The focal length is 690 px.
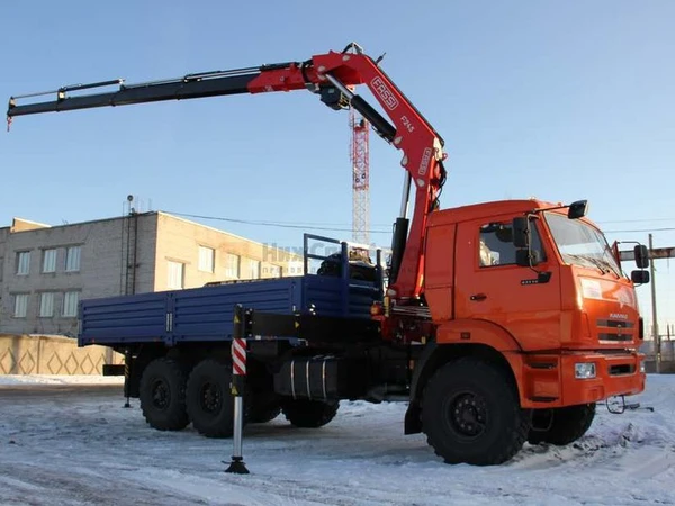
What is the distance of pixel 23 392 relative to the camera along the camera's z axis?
2283cm

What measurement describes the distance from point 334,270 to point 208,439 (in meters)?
3.45

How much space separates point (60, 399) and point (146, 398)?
826cm

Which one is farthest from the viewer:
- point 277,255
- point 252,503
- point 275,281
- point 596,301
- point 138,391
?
point 277,255

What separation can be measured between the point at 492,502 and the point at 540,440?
383 cm

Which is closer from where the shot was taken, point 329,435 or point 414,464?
point 414,464

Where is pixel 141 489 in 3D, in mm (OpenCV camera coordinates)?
(-1935, 2335, 6773)

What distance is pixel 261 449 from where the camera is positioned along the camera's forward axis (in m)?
9.91

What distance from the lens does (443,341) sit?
8.43 meters

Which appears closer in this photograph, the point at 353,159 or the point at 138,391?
the point at 138,391

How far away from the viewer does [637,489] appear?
6.72 meters

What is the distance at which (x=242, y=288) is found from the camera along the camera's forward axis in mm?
10930

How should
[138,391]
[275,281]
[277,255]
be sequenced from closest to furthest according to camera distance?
[275,281] → [138,391] → [277,255]

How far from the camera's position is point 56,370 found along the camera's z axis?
124 feet

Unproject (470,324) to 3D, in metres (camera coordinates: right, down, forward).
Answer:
(1.60, 0.86, 8.23)

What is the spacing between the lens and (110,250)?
45.3m

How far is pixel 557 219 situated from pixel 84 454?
6.88 metres

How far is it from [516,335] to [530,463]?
1605 millimetres

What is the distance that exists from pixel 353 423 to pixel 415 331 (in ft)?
15.5

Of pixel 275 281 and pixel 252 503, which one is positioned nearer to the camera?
pixel 252 503

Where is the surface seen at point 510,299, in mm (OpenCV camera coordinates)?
(2024, 547, 8055)

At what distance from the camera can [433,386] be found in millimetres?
8453

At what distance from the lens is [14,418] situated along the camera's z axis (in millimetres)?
13766
